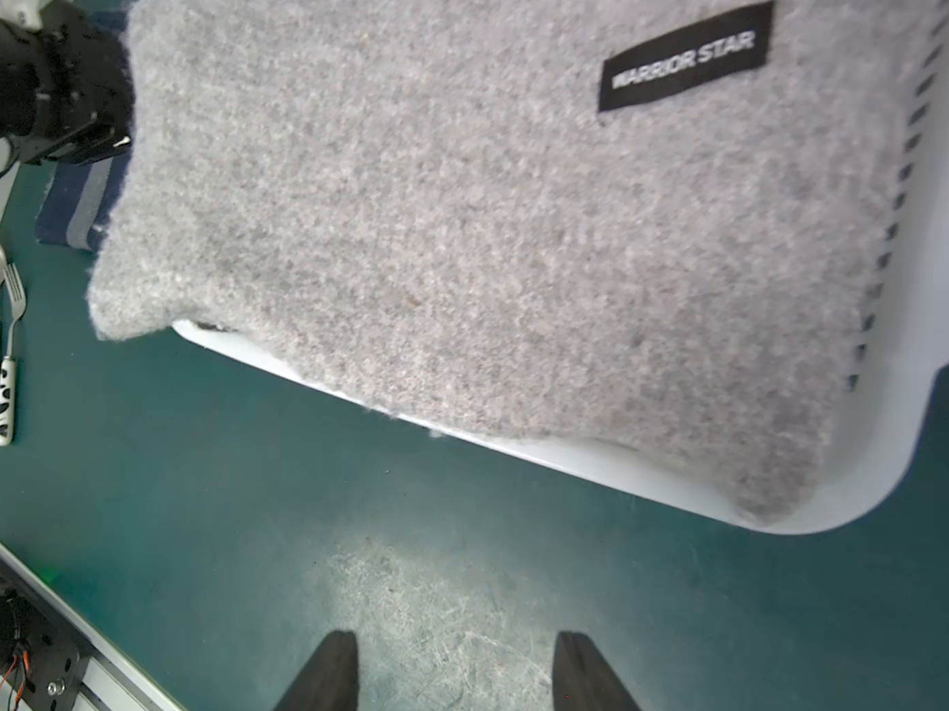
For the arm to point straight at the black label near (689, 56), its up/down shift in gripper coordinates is 11 centimetres up.
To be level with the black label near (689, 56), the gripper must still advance 11 centimetres.
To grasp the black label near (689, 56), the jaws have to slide right.
